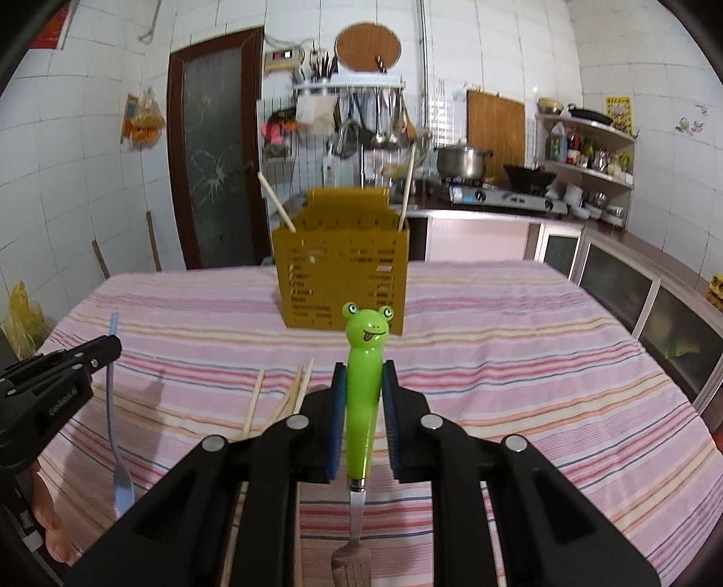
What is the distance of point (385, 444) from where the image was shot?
0.202 metres

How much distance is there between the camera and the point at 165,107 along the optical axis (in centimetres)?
110.1

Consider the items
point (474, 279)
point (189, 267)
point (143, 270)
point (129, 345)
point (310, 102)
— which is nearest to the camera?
point (129, 345)

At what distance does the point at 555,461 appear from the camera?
159 mm

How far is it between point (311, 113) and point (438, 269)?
3.790 ft

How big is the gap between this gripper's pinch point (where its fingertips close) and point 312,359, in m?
0.174

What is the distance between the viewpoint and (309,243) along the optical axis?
295 millimetres

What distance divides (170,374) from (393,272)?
11.32 inches

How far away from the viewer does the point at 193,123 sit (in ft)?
4.004

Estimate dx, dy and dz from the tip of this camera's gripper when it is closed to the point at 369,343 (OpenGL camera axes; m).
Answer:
(0.002, 0.017, 0.016)

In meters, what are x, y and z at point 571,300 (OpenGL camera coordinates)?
(0.353, -0.007, -0.375)

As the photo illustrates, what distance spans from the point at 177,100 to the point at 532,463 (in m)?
2.034

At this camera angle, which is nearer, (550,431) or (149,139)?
(550,431)

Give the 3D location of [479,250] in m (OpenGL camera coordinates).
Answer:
(0.533, 0.209, -1.188)

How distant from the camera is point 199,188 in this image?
1429 mm

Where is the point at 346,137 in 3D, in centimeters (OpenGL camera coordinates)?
(-8.1, 80.5, -125.0)

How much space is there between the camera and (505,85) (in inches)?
47.79

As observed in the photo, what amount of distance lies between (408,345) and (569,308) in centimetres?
28.5

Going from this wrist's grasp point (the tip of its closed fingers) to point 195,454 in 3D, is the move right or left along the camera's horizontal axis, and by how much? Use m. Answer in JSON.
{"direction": "left", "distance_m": 0.046}

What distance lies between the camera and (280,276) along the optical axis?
0.321 meters

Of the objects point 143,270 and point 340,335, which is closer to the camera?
point 340,335

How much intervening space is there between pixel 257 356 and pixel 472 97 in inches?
69.20

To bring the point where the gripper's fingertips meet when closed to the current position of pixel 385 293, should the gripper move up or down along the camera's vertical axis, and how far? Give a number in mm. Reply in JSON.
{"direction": "up", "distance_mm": 40}

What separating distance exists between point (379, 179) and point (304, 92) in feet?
2.113

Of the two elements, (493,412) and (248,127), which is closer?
(493,412)

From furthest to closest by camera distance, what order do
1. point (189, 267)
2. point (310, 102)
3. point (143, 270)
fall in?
point (189, 267) → point (143, 270) → point (310, 102)

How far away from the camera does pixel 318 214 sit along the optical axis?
0.354 m
